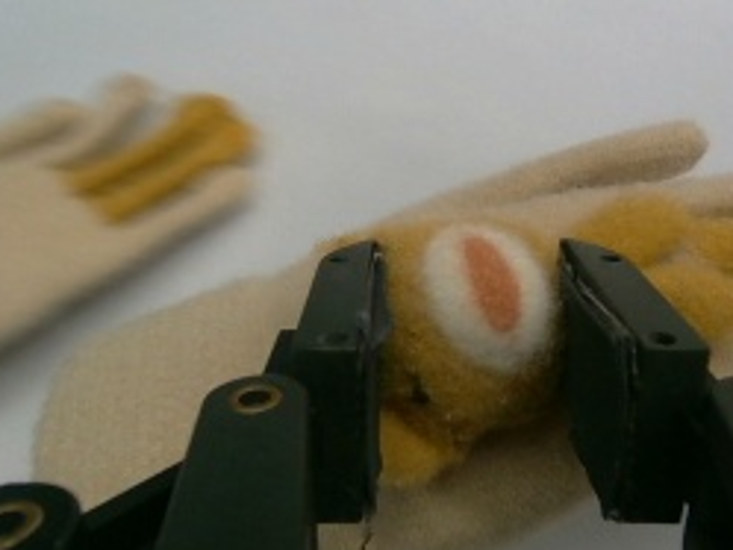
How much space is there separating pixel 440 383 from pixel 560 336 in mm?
20

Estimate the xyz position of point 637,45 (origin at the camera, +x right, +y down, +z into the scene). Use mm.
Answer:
(123, -104, 278)

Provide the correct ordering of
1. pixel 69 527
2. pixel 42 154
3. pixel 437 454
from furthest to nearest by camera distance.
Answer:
pixel 42 154, pixel 437 454, pixel 69 527

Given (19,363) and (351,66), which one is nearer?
(19,363)

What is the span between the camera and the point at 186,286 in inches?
8.70

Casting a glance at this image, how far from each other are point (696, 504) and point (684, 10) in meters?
0.292

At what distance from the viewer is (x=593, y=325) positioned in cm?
8.4

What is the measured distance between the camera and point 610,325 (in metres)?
0.080

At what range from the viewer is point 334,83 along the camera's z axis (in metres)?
0.270

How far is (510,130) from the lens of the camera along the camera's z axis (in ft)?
0.830

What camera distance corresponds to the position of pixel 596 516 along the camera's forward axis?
0.583 ft

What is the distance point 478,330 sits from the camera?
9.6 cm

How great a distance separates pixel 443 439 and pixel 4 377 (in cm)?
16.5

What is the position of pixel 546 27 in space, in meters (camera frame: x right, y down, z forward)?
(0.083, -0.114, 0.286)

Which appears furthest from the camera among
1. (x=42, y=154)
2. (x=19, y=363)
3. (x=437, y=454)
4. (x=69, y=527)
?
(x=42, y=154)

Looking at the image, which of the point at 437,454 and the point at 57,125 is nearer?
the point at 437,454

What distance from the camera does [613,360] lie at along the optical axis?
7.6 cm

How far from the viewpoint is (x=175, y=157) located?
9.80 inches

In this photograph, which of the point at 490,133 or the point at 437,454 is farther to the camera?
the point at 490,133

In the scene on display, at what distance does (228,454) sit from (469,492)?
0.181 ft

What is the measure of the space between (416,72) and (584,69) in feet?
0.241

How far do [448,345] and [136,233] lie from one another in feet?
0.544

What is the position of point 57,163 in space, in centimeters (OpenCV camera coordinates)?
(-11.6, -4.2, 24.9)
